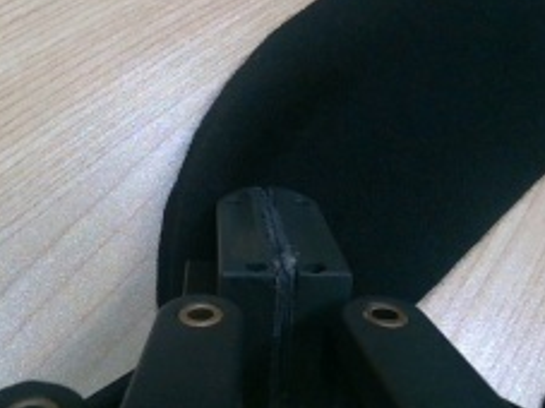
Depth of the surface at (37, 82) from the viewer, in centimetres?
12.3
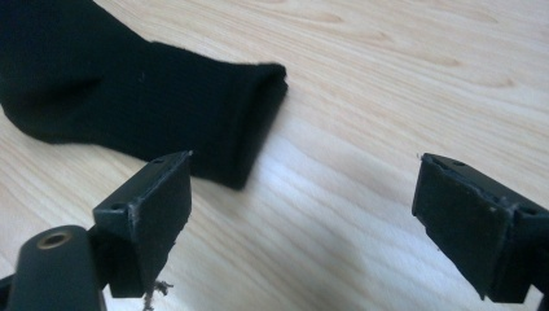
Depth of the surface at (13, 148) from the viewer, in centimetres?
15.7
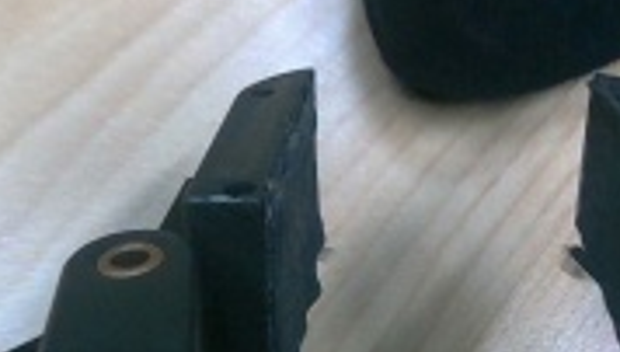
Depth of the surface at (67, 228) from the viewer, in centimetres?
12.4
